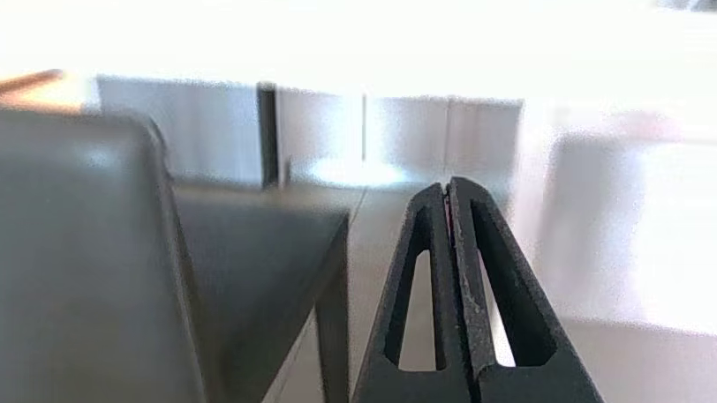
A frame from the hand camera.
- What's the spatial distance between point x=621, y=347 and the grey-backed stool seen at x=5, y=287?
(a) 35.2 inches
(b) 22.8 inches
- b
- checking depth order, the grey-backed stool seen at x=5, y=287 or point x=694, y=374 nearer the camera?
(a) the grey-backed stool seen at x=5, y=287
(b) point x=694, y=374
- a
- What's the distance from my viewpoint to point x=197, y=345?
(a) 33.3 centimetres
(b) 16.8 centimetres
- a
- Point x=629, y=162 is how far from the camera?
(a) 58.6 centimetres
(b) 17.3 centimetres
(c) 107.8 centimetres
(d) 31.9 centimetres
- a
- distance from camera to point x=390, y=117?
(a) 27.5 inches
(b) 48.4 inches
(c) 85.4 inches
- c
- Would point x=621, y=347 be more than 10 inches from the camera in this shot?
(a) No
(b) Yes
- b
